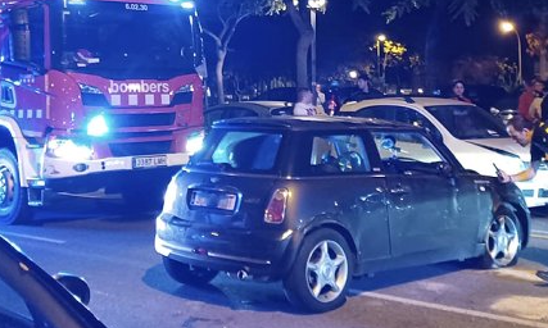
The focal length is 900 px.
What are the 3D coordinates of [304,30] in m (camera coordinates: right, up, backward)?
(0.67, 2.95, -19.72)

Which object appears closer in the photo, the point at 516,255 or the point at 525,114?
the point at 516,255

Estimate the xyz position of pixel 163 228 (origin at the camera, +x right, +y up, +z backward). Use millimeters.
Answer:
(-966, -567, -7814)

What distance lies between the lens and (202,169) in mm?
7624

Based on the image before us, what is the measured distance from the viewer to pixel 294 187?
7.03m

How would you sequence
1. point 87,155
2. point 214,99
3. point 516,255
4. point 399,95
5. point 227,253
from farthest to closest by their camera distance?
1. point 214,99
2. point 399,95
3. point 87,155
4. point 516,255
5. point 227,253

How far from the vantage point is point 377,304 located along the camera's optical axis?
7.51 meters

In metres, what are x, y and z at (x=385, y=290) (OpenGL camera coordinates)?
(0.98, -1.11, -8.03)

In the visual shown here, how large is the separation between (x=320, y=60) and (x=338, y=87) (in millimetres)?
16828

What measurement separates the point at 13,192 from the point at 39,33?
2.21 metres

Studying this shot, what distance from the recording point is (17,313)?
10.5 ft

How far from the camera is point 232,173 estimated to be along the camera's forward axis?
7.36 metres

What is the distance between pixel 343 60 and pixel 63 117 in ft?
107

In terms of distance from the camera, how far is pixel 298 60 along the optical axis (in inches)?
787

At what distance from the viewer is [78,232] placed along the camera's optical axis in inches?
443

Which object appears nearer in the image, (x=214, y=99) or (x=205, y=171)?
(x=205, y=171)

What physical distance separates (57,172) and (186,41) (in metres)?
2.70

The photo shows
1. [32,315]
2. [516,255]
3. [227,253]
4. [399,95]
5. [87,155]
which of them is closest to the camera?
[32,315]

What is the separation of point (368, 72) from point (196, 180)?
3489 centimetres

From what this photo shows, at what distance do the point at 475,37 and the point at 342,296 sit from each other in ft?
120

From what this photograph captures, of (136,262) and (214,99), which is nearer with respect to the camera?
(136,262)

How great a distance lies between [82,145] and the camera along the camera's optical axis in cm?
1116

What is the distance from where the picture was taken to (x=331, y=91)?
23.1 m
